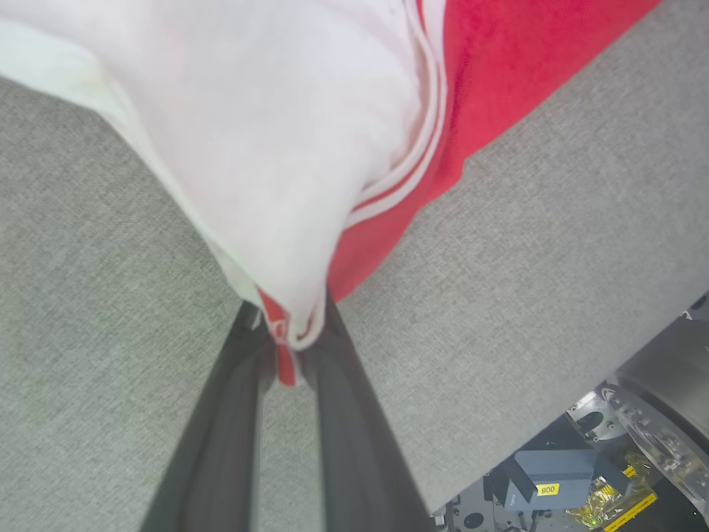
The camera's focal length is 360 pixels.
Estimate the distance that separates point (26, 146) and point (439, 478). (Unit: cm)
Around 22.9cm, point to point.

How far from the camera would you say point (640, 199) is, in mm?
Around 160mm.

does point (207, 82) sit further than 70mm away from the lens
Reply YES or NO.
YES.

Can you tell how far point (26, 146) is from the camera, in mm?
107mm or so.

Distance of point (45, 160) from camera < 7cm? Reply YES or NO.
NO.

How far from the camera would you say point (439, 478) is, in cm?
About 19.0cm from the camera.

